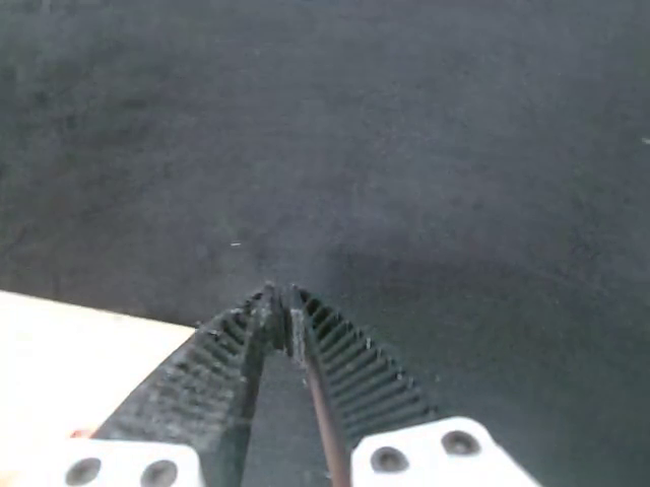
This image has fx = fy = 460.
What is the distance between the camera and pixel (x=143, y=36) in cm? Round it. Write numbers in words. fifteen centimetres
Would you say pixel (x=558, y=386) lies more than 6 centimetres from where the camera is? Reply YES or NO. YES
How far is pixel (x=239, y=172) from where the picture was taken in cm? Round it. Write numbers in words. fifteen centimetres
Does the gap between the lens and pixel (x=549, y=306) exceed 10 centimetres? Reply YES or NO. YES
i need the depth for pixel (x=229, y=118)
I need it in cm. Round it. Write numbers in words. fifteen centimetres
